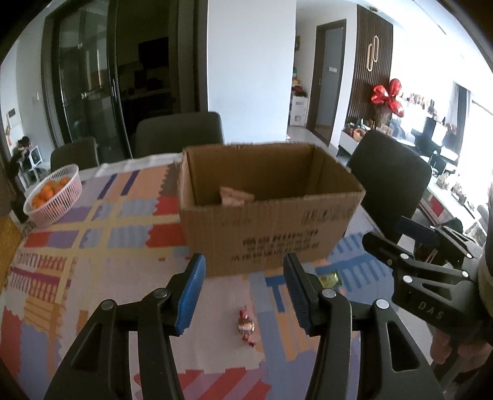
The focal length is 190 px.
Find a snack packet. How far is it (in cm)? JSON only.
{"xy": [235, 195], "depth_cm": 33.3}
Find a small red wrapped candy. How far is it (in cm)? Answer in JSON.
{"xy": [245, 322], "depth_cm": 21.3}
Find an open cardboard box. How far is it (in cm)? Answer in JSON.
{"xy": [268, 233], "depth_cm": 22.0}
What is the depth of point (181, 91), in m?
1.224
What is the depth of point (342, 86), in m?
1.889
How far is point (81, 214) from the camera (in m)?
0.368
